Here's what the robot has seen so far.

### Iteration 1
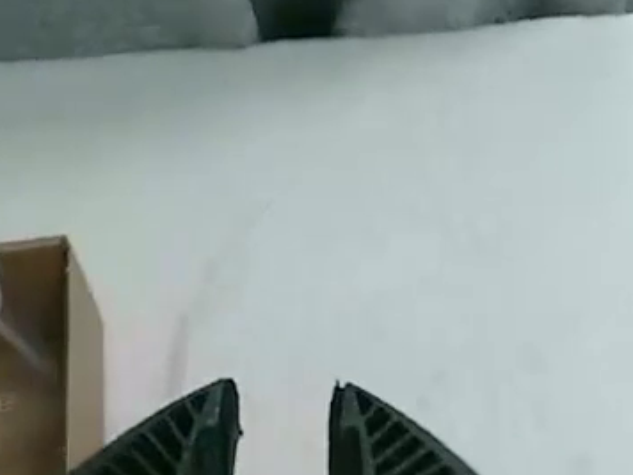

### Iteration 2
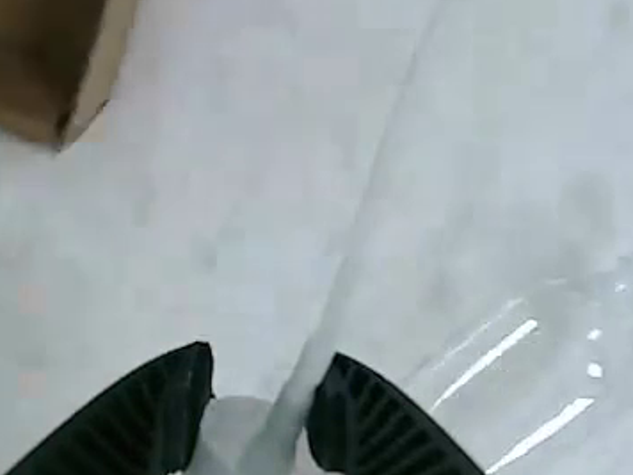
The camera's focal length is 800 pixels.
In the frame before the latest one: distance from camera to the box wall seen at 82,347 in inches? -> 10.1 in.
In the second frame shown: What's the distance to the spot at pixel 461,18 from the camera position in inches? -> 8.2 in.
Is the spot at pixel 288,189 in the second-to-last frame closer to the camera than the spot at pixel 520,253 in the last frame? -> No.
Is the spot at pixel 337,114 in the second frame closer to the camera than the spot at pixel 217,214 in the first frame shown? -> Yes.
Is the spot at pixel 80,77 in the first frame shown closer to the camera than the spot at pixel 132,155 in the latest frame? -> No.
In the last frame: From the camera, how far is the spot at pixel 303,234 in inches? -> 8.8 in.
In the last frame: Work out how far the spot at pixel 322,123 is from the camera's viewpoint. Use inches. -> 8.5 in.
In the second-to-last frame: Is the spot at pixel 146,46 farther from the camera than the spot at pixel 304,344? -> Yes.
